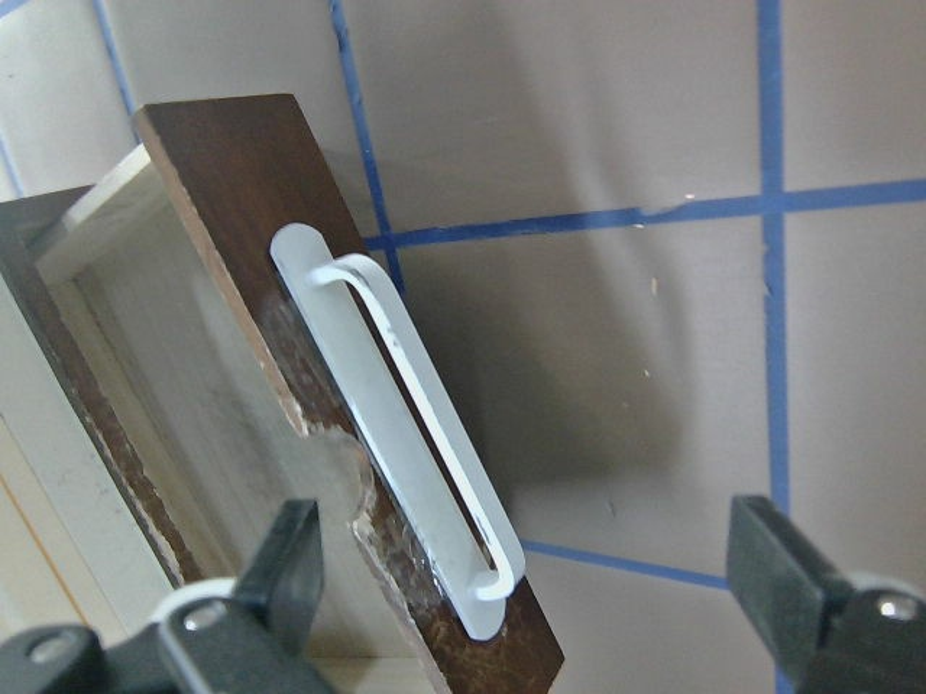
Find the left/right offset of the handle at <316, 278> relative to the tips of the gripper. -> Left 7.8 centimetres.
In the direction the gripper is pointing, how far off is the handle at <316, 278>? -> Approx. 12.4 centimetres.
